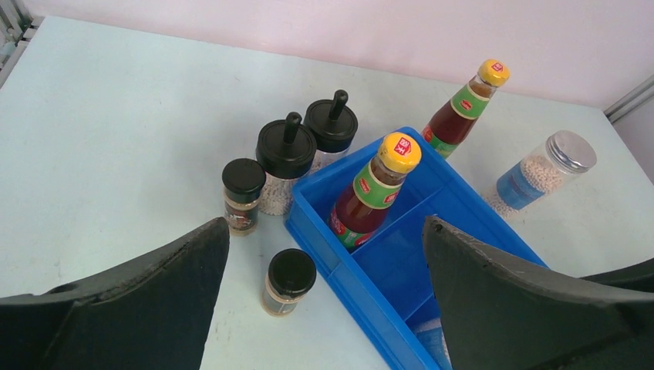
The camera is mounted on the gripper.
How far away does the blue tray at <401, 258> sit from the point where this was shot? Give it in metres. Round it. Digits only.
0.42

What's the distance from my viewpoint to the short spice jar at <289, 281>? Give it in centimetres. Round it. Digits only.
27

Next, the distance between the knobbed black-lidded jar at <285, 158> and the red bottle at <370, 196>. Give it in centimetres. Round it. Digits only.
10

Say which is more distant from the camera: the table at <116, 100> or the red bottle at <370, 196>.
table

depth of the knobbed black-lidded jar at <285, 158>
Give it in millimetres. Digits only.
332

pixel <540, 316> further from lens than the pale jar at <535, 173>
nope

